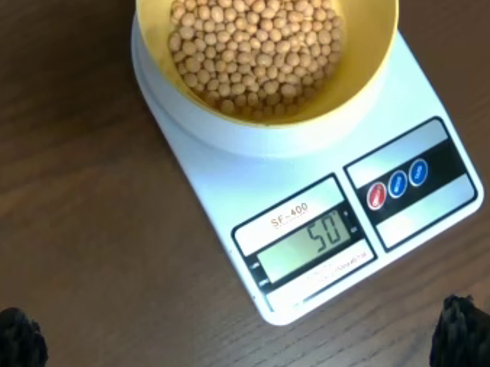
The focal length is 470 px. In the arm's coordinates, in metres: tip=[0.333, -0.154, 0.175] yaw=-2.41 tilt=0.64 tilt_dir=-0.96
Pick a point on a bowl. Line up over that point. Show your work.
Bowl: pixel (368, 39)
Going straight down, the gripper lands at: (209, 283)
Offset right in the picture ≈ 0.072 m
Offset up in the picture ≈ 0.119 m
Picture right, in the arm's axes = (cos(yaw), sin(yaw)) = (cos(-2.41), sin(-2.41)) = (-0.744, -0.668)
Picture up, in the arm's axes = (-sin(yaw), cos(yaw)) = (0.668, -0.744)
Move = offset right × picture right + offset up × picture up = 0.072 × (-0.744, -0.668) + 0.119 × (0.668, -0.744) = (0.026, -0.137) m
Target = tip + move = (0.333, -0.154) + (0.026, -0.137) = (0.359, -0.291) m
Distance to move = √(0.026² + (-0.137)²) = 0.139 m
Lined up before the move (within 0.02 m)? 0.139 ≥ 0.02, so no
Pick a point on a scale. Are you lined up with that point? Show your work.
Scale: pixel (206, 179)
Going straight down, the gripper lands at: (209, 283)
Offset right in the picture ≈ -0.004 m
Offset up in the picture ≈ 0.057 m
Picture right, in the arm's axes = (cos(yaw), sin(yaw)) = (cos(-2.41), sin(-2.41)) = (-0.744, -0.668)
Picture up, in the arm's axes = (-sin(yaw), cos(yaw)) = (0.668, -0.744)
Move = offset right × picture right + offset up × picture up = -0.004 × (-0.744, -0.668) + 0.057 × (0.668, -0.744) = (0.041, -0.040) m
Target = tip + move = (0.333, -0.154) + (0.041, -0.040) = (0.374, -0.194) m
Distance to move = √(0.041² + (-0.040)²) = 0.057 m
Lined up (within 0.02 m)? 0.057 ≥ 0.02, so no
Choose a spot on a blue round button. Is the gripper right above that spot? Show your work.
Blue round button: pixel (397, 179)
Going straight down, the gripper lands at: (209, 283)
Offset right in the picture ≈ 0.107 m
Offset up in the picture ≈ 0.060 m
Picture right, in the arm's axes = (cos(yaw), sin(yaw)) = (cos(-2.41), sin(-2.41)) = (-0.744, -0.668)
Picture up, in the arm's axes = (-sin(yaw), cos(yaw)) = (0.668, -0.744)
Move = offset right × picture right + offset up × picture up = 0.107 × (-0.744, -0.668) + 0.060 × (0.668, -0.744) = (-0.040, -0.116) m
Target = tip + move = (0.333, -0.154) + (-0.040, -0.116) = (0.293, -0.270) m
Distance to move = √((-0.040)² + (-0.116)²) = 0.123 m
Lined up (within 0.02 m)? 0.123 ≥ 0.02, so no
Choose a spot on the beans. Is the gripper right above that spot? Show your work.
Beans: pixel (255, 29)
Going straight down, the gripper lands at: (209, 283)
Offset right in the picture ≈ 0.020 m
Offset up in the picture ≈ 0.131 m
Picture right, in the arm's axes = (cos(yaw), sin(yaw)) = (cos(-2.41), sin(-2.41)) = (-0.744, -0.668)
Picture up, in the arm's axes = (-sin(yaw), cos(yaw)) = (0.668, -0.744)
Move = offset right × picture right + offset up × picture up = 0.020 × (-0.744, -0.668) + 0.131 × (0.668, -0.744) = (0.073, -0.111) m
Target = tip + move = (0.333, -0.154) + (0.073, -0.111) = (0.406, -0.265) m
Distance to move = √(0.073² + (-0.111)²) = 0.133 m
Lined up (within 0.02 m)? 0.133 ≥ 0.02, so no
